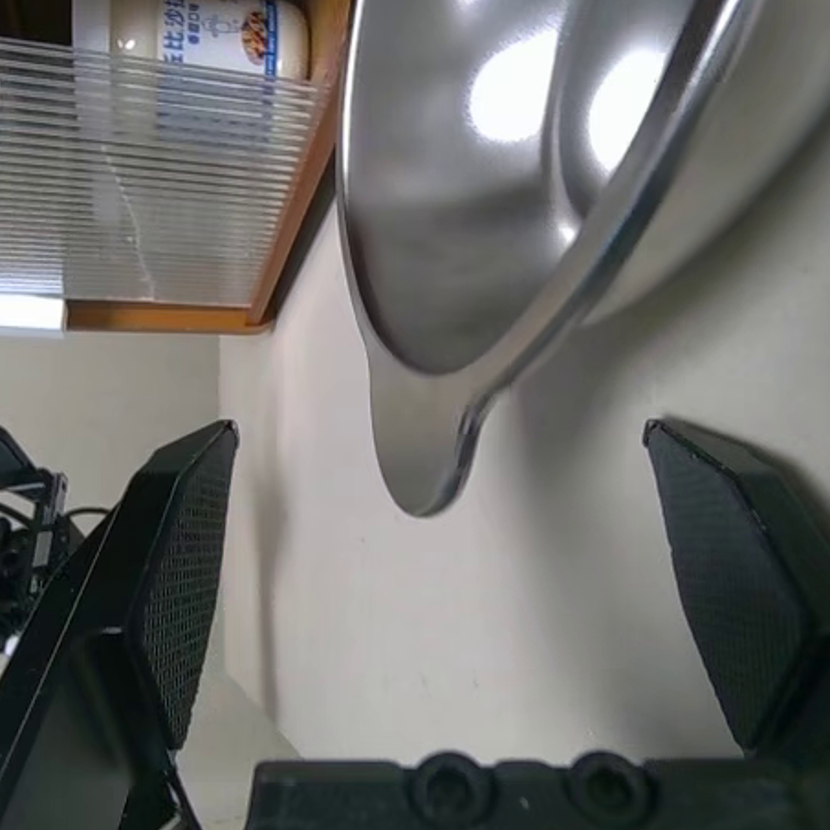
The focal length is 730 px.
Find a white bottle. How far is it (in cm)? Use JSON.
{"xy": [149, 19], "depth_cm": 27.6}
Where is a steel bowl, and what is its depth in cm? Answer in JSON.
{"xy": [557, 129], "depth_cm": 15.9}
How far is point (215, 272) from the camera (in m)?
0.398
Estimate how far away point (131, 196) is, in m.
0.322
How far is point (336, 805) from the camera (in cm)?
6.1
